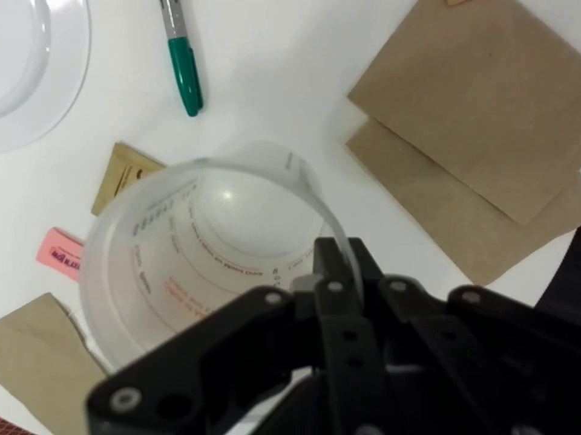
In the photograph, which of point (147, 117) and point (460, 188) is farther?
point (460, 188)

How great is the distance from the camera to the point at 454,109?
309mm

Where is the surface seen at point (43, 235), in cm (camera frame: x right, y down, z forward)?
(-19.6, 1.5, 33.8)

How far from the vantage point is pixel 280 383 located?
4.82 inches

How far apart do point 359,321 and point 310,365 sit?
3.0 centimetres

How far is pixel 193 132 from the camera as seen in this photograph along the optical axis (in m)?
0.312

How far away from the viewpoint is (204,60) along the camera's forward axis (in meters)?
0.293

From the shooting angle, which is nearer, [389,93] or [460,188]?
[389,93]

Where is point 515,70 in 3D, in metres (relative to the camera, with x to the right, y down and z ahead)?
(0.146, -0.096, 0.302)

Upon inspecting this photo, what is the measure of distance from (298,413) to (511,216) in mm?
305

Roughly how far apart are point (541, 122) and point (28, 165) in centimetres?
36.6

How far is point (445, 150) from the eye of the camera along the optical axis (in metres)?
0.319

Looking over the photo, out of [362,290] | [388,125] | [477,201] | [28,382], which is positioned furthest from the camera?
[28,382]

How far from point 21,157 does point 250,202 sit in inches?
7.43

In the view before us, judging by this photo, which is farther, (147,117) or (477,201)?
(477,201)

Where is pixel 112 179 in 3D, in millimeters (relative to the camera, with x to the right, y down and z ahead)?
(-132, -28, 320)

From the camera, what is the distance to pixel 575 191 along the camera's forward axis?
338 millimetres

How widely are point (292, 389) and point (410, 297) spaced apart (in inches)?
1.91

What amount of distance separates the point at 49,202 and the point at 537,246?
1.227 ft

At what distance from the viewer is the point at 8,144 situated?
30.9 centimetres

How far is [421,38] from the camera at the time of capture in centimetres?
29.3

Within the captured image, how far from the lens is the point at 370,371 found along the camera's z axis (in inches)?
3.41

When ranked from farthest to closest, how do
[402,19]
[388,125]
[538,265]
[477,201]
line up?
[538,265]
[477,201]
[388,125]
[402,19]
